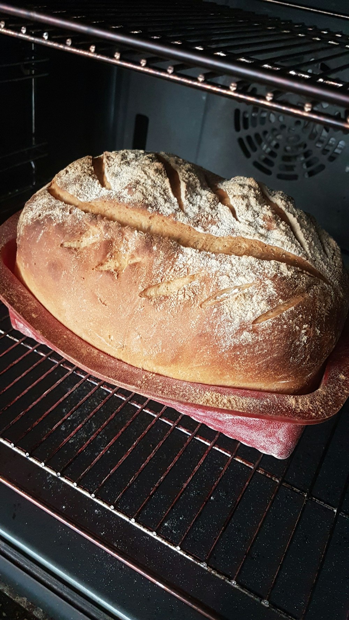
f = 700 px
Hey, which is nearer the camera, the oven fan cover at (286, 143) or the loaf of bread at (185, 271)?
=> The loaf of bread
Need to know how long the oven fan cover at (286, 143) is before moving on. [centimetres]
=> 11.8 centimetres
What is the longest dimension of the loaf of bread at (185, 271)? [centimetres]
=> 30.8 centimetres
